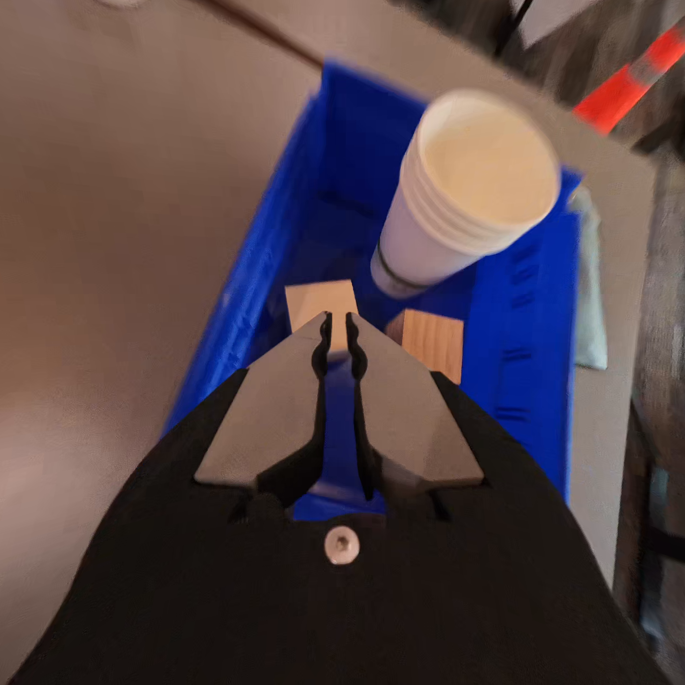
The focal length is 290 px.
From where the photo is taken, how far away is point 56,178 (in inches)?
9.71

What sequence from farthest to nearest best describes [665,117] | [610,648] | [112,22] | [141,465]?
1. [665,117]
2. [112,22]
3. [141,465]
4. [610,648]

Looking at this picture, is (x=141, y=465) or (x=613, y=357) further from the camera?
(x=613, y=357)

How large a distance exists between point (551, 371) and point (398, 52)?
419mm

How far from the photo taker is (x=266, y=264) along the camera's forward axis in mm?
195

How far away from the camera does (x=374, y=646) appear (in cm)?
4.0

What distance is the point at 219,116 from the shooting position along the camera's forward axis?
29.2 cm

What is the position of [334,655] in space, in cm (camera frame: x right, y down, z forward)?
(-0.1, 4.1, 3.9)

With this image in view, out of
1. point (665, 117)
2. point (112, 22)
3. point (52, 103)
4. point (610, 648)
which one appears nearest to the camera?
point (610, 648)

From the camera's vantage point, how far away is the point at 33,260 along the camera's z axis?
22.9 centimetres

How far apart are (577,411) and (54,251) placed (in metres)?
0.496

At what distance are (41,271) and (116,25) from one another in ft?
0.870

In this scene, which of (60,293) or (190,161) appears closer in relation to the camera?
(60,293)

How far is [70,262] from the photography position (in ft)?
0.770

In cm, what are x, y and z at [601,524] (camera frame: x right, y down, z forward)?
(24.2, 17.0, 27.8)

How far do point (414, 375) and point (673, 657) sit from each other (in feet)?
5.990

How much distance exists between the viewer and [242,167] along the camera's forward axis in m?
0.286

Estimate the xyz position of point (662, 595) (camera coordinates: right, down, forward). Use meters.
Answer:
(1.170, 0.921, 1.085)

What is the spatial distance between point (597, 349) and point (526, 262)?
6.10 inches

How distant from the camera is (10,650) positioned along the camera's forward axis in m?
0.177

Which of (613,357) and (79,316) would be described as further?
(613,357)

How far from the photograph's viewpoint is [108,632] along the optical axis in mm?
40

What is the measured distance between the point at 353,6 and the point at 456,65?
148mm
